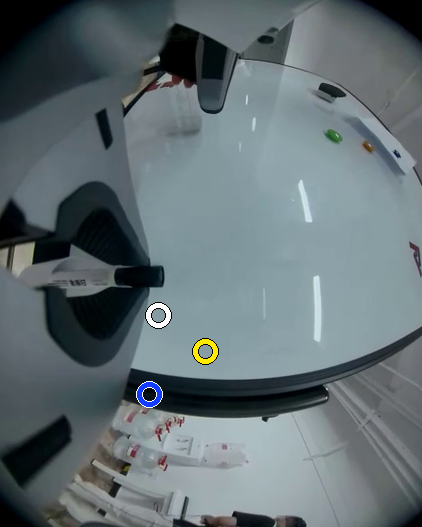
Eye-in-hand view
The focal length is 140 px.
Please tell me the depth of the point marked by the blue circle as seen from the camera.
10.0 centimetres
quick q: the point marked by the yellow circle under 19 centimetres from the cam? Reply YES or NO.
YES
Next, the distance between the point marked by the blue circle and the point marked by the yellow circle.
8.3 centimetres
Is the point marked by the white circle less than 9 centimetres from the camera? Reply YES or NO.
NO
